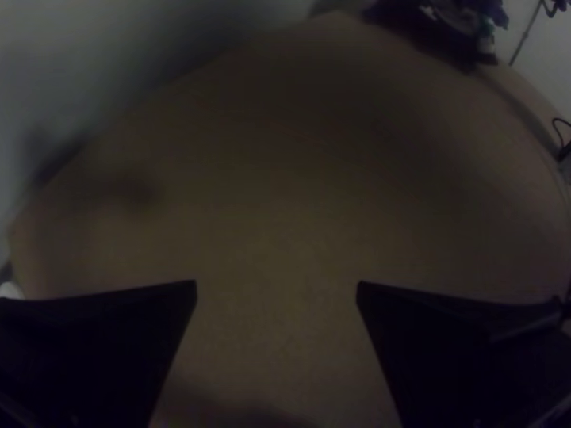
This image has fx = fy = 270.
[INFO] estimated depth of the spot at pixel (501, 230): 300 mm
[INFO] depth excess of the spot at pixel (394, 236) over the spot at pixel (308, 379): 64 mm
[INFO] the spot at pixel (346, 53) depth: 462 mm
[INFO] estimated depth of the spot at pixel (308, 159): 350 mm
